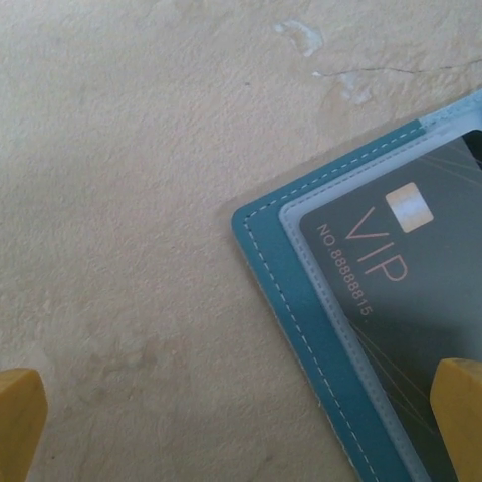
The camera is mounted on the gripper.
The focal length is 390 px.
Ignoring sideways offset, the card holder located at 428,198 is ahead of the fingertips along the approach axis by 26 millimetres.
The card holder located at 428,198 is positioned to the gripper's right.
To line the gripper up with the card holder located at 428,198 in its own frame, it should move 50 millimetres to the right and 37 millimetres up.
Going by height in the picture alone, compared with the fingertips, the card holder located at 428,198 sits higher.
